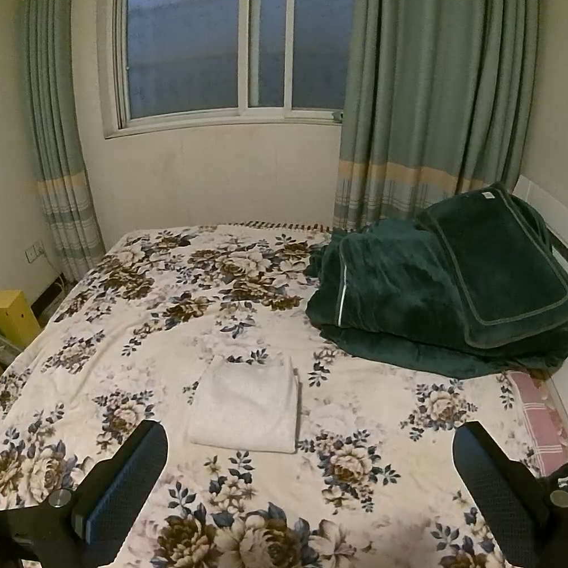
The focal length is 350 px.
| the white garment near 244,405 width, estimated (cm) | 21.4 |
